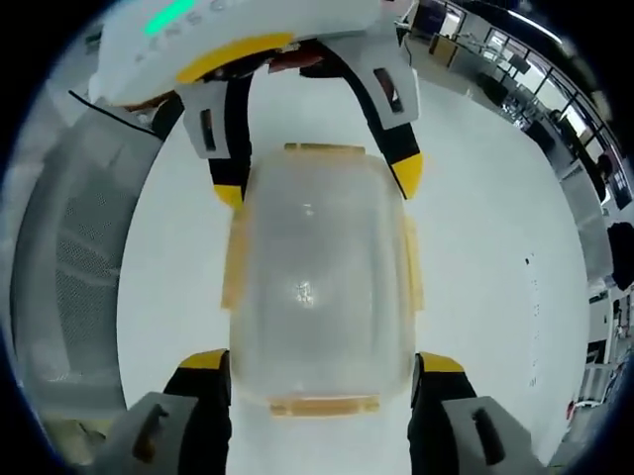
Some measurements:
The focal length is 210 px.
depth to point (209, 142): 10 centimetres
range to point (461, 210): 22 centimetres
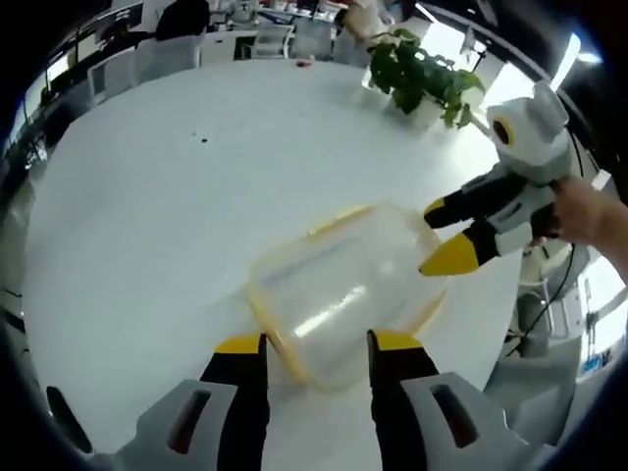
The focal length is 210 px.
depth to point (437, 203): 20 centimetres
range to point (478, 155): 68 centimetres
